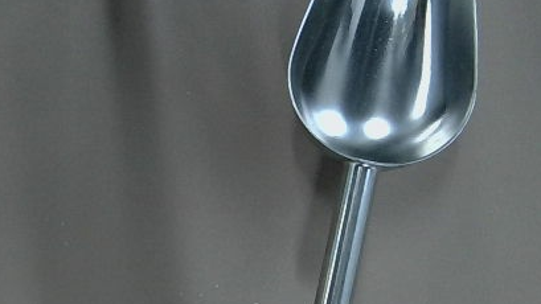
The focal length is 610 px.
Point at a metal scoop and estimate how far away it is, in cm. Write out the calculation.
Pixel: (384, 54)
Opposite edges: (310, 132), (460, 132)
Size in pixels = 460 - 310 = 150 px
Actual size ≈ 7.6 cm
Distance = focal length × actual size / size in pixels = 610 × 7.6 / 150 = 30.9 cm
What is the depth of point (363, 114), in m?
0.331
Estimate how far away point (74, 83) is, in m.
0.371
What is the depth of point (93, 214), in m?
0.371
